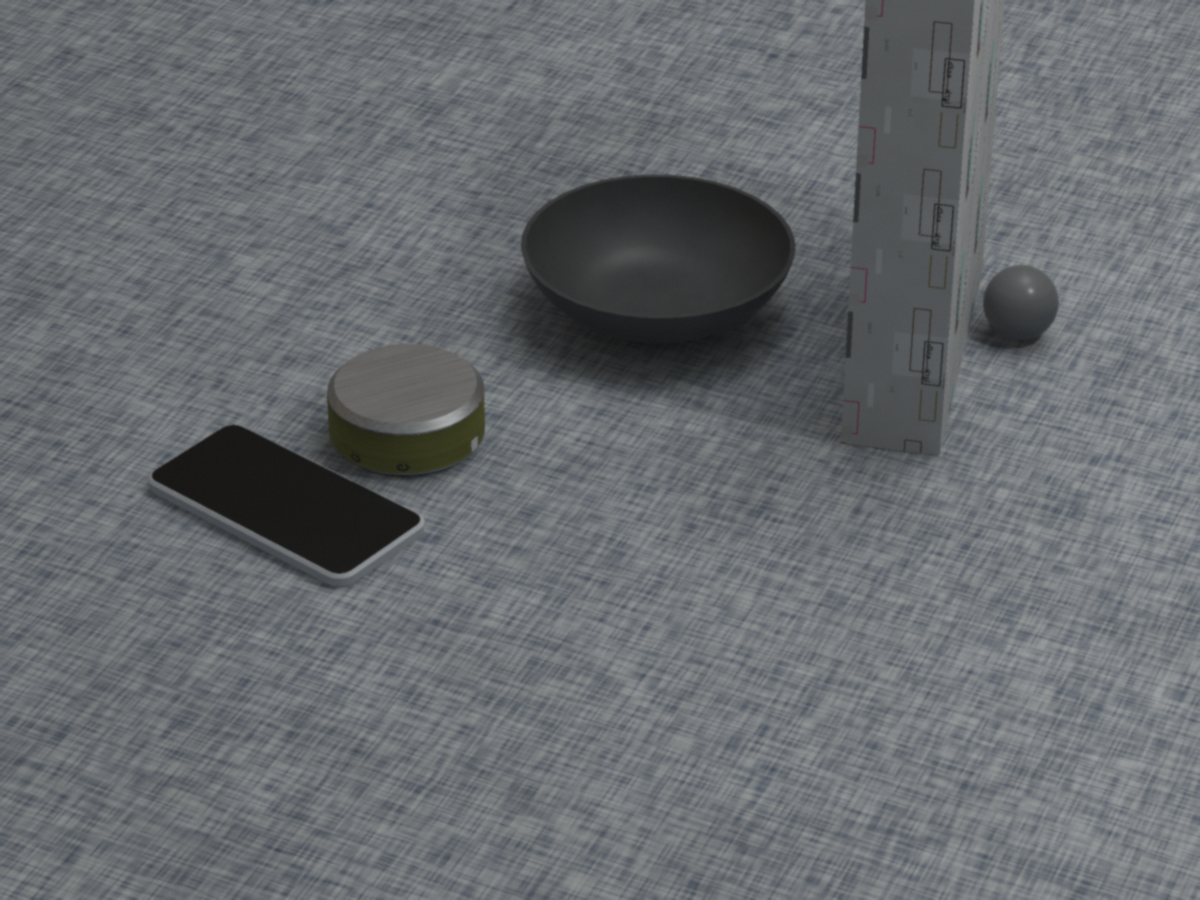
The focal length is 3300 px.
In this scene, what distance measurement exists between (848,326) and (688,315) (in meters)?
0.110

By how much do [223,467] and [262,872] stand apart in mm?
313

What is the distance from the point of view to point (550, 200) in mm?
1925

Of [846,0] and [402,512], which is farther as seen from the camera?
[846,0]

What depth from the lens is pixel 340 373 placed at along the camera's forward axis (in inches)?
70.42

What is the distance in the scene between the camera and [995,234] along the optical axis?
1.977 metres

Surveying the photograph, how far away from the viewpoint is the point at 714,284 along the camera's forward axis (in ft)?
6.305

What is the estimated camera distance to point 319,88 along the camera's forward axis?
212.2 cm

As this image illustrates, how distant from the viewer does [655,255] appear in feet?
6.378

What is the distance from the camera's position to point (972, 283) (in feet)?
6.134

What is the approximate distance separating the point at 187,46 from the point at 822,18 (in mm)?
422

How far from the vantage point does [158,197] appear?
6.591ft

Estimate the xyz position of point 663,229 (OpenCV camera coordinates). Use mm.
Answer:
(38, -130, 1950)

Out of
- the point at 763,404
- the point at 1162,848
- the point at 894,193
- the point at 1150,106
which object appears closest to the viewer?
the point at 1162,848

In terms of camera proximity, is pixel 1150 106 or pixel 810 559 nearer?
pixel 810 559

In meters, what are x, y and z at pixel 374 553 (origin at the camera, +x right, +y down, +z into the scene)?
(-0.116, 0.053, 1.700)

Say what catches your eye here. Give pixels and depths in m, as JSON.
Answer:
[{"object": "phone", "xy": [287, 505], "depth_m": 1.734}, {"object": "ball", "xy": [1020, 302], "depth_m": 1.854}]

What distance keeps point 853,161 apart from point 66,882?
0.771 m
